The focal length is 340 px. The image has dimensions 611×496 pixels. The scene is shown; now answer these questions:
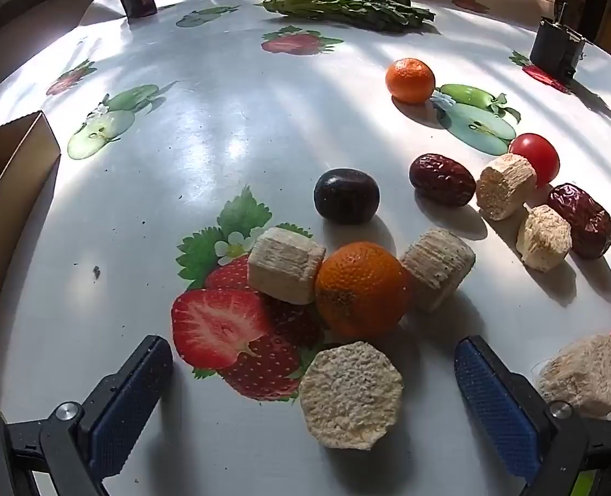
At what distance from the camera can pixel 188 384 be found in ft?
0.35

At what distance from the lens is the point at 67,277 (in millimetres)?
133

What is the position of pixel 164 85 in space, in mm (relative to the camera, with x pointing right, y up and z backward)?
(-116, 132, -233)

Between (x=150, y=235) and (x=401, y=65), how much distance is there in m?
0.18

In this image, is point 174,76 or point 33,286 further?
point 174,76

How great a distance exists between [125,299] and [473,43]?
0.40m

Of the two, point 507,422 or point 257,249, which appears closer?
point 507,422

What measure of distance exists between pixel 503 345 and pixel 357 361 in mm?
67

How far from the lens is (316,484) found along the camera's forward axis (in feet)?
0.29

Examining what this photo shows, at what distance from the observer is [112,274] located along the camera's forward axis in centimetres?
13.4

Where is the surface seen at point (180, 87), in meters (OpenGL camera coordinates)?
(-0.099, 0.125, -0.227)

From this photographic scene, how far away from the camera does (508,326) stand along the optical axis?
4.53 inches

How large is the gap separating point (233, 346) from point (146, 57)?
317 millimetres

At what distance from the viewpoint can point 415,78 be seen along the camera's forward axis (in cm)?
18.4

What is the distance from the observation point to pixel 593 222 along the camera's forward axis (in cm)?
11.7

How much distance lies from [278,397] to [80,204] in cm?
15.3

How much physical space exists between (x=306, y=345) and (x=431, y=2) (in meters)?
0.53

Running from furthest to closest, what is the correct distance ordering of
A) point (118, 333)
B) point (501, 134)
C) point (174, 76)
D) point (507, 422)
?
point (174, 76) → point (501, 134) → point (118, 333) → point (507, 422)

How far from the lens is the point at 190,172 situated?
16.9 cm

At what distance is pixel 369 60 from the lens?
243 mm

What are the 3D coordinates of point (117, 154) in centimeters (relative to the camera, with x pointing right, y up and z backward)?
(-12.1, 5.9, -18.4)

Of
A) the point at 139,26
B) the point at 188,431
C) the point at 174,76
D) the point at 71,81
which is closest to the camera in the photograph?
the point at 188,431

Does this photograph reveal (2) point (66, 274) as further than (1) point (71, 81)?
No
